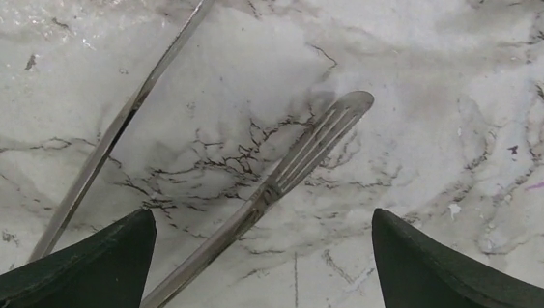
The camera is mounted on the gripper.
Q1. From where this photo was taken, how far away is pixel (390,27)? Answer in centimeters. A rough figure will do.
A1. about 20 cm

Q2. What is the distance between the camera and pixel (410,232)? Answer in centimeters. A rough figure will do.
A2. about 11 cm

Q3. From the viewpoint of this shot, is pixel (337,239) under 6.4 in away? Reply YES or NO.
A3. NO

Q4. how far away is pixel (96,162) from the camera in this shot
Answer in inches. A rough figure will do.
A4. about 7 in

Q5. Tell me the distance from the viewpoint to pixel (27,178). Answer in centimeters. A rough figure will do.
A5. about 18 cm

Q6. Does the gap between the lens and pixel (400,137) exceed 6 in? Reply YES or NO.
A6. YES

